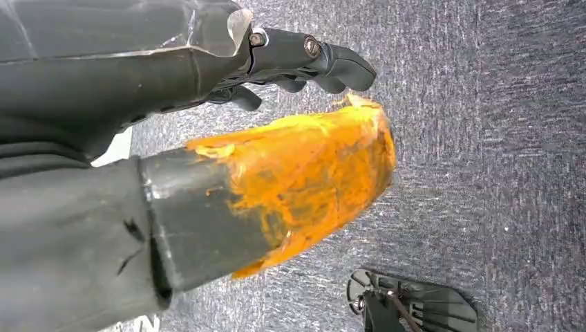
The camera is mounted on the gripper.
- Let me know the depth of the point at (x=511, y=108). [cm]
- Roughly 48.9cm
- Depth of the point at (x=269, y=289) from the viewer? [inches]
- Roughly 30.0in
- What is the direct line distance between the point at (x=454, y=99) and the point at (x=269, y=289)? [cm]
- Roughly 60.9cm
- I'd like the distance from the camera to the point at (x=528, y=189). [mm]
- Roughly 466mm
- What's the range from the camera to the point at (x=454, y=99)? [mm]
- Roughly 541mm
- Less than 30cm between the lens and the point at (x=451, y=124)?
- No
